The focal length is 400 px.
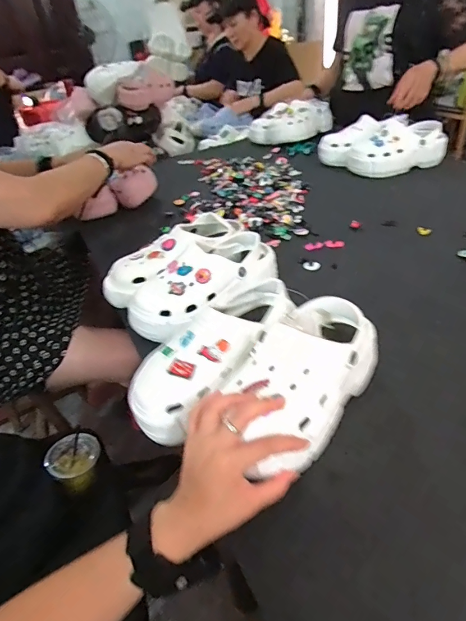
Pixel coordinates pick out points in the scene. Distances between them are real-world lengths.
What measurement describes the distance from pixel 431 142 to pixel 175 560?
3.591 feet

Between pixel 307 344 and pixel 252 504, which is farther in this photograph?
pixel 307 344

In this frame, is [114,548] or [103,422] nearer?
[114,548]

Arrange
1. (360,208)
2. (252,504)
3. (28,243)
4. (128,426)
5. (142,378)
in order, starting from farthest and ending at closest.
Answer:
(128,426) → (28,243) → (360,208) → (142,378) → (252,504)

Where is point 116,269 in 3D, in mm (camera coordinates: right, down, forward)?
(-194, -69, 671)

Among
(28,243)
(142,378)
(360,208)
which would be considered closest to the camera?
(142,378)

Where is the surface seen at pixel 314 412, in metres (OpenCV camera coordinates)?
(0.082, 0.103, 0.409)

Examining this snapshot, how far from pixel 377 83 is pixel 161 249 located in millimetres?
945

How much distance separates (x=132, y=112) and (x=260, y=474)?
4.623 ft

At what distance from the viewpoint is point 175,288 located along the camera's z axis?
591mm

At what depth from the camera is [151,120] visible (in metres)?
1.55

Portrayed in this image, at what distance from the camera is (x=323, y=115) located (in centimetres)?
135.6

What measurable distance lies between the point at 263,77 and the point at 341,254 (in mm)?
1664

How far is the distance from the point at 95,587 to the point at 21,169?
1.18 metres

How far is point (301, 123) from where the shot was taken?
1.30 meters

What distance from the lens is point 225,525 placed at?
0.37 meters

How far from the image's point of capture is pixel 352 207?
0.92 metres

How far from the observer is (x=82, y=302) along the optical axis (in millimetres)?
1081

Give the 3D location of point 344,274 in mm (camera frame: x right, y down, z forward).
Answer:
(202, -66, 732)

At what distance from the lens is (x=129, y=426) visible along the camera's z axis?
4.895ft

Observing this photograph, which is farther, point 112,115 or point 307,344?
point 112,115

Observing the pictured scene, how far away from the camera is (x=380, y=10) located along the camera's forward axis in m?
1.14

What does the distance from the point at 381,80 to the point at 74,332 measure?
1.11m
